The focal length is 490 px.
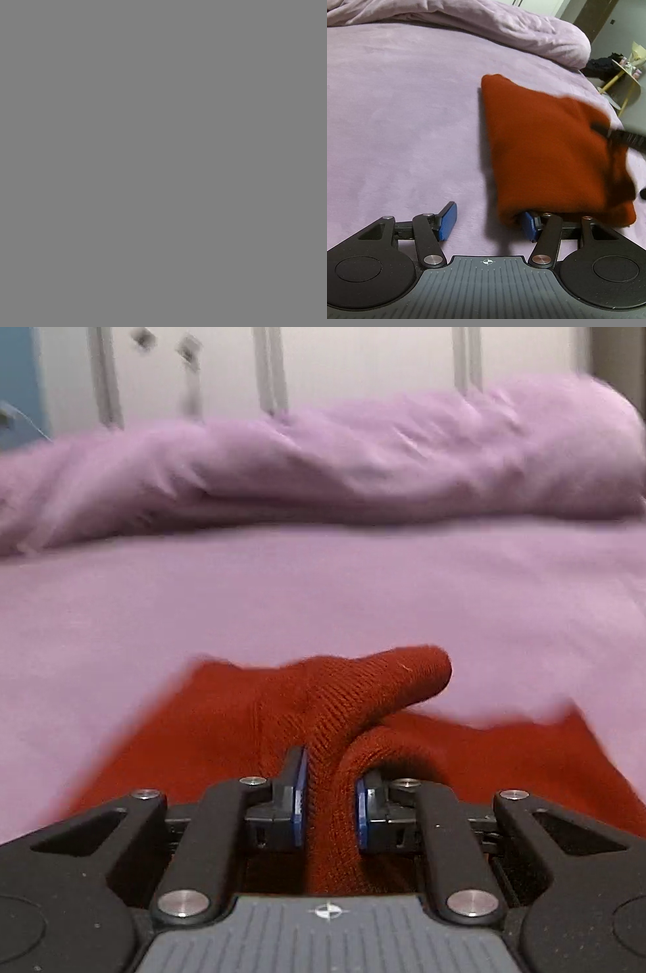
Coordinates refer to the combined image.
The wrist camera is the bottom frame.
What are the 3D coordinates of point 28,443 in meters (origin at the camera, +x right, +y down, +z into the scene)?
(-1.414, -0.986, 1.892)

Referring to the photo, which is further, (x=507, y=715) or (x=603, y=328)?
(x=603, y=328)

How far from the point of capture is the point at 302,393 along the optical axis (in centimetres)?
180.4

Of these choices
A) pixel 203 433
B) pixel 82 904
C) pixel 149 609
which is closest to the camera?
pixel 82 904

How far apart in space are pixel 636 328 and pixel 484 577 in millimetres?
3539

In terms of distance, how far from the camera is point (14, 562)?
75.2 centimetres

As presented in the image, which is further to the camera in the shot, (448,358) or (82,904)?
(448,358)

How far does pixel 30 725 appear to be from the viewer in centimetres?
35.0

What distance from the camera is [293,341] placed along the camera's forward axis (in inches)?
66.36

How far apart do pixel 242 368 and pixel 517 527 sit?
5.396 ft

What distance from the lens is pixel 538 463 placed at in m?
0.60

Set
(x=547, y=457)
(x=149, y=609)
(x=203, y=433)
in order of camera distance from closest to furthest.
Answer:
(x=149, y=609), (x=547, y=457), (x=203, y=433)

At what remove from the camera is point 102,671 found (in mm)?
410

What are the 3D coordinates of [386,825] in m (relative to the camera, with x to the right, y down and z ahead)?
(0.013, 0.036, 0.094)

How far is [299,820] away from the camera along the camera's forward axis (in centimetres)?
9.3

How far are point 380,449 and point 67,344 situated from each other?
6.830 ft

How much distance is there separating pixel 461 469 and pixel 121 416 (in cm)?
192.6

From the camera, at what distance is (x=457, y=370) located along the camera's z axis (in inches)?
64.47

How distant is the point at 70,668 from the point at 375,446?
0.49 meters

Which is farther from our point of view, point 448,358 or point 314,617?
point 448,358

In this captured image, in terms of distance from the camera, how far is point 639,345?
7.948 ft

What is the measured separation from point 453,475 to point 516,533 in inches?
4.64

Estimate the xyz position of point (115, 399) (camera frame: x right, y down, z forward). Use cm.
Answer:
(-96.7, -115.6, 190.6)
